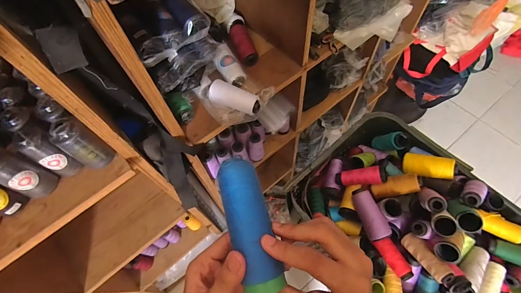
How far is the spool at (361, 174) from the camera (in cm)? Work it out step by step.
Endpoints: (336, 181), (385, 173)
Physical size ≈ 12.3 cm
Size in the image = sqrt((385 - 336)^2 + (181 - 173)^2) = 50 px
Focal length ≈ 260 px
Distance from the camera = focal length * physical size / size in the image = 260 * 12.3 / 50 = 64.0 cm
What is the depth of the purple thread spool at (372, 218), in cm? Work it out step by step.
Endpoints: (359, 189), (382, 239)
Physical size ≈ 12.9 cm
Size in the image = sqrt((382 - 359)^2 + (239 - 189)^2) = 55 px
Distance from the camera = focal length * physical size / size in the image = 260 * 12.9 / 55 = 61.0 cm
